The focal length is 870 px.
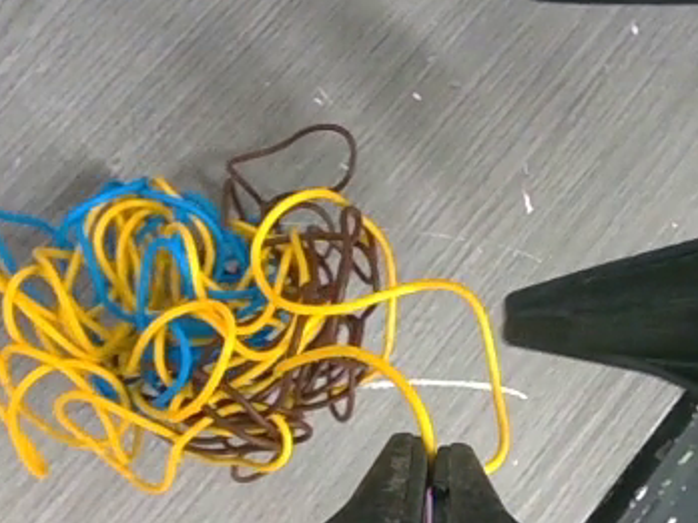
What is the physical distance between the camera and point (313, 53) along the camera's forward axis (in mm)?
279

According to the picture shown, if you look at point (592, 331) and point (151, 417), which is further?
point (151, 417)

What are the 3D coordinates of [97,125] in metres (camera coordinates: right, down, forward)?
(-0.070, -0.038, 0.258)

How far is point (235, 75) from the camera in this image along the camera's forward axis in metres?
0.27

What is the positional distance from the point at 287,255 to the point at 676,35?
0.588ft

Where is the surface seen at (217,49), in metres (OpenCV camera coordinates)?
(-0.038, -0.062, 0.268)

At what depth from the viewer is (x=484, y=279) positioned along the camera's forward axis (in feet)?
1.02

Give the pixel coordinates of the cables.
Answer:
[171, 341]

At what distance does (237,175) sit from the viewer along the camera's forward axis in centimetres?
27.4

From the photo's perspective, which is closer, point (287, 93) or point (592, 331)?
point (592, 331)

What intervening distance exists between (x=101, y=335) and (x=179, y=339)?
0.074ft

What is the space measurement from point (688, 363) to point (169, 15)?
18.2 centimetres

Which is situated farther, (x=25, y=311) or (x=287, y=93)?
(x=287, y=93)

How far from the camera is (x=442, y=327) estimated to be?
0.31 meters

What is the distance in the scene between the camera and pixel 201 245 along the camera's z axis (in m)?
0.26

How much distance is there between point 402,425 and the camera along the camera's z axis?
0.30 meters

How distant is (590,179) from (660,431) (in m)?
0.12

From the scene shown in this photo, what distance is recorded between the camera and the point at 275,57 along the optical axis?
10.83 inches
